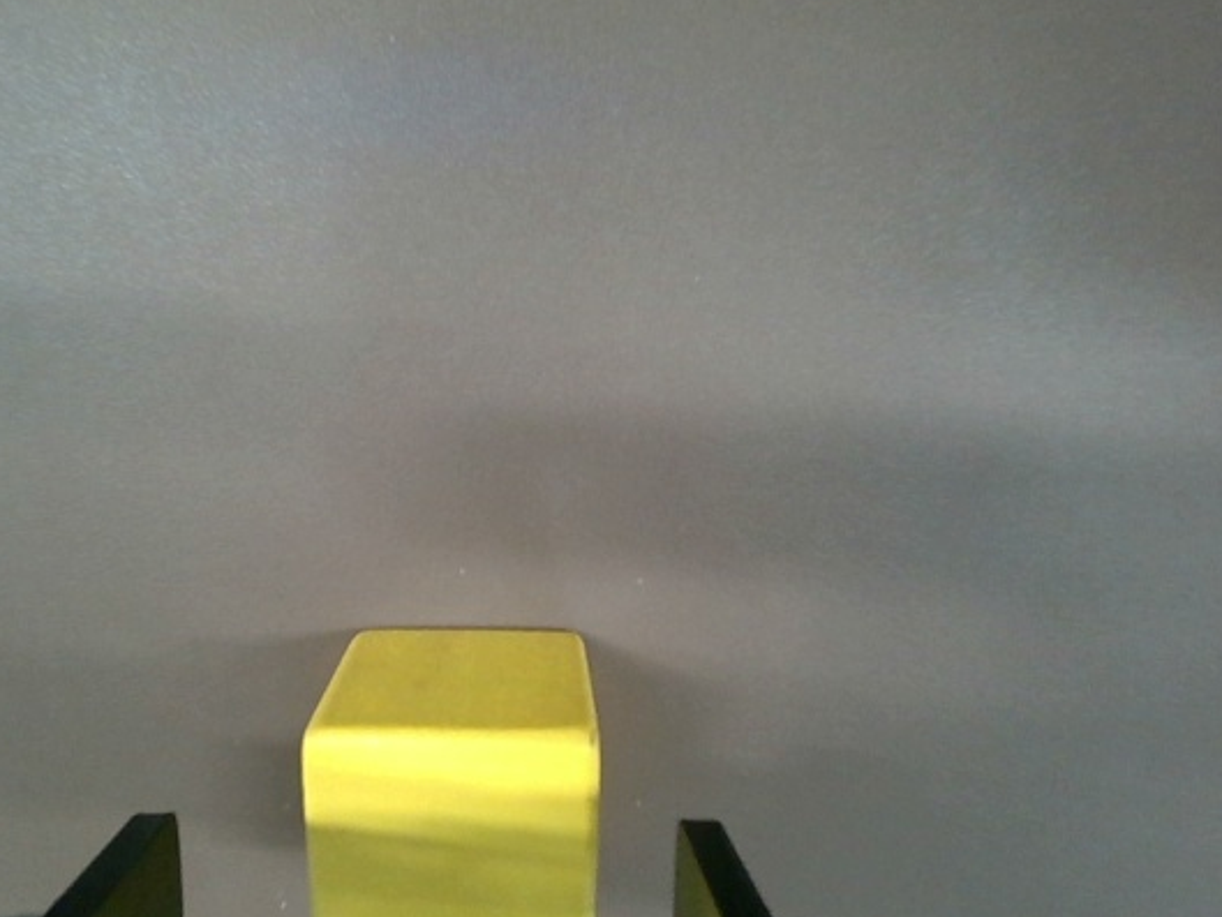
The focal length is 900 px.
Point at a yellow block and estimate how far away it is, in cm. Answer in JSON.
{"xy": [451, 737], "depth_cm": 14.8}
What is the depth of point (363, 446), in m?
0.186
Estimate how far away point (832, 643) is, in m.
0.193
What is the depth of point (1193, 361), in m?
0.177
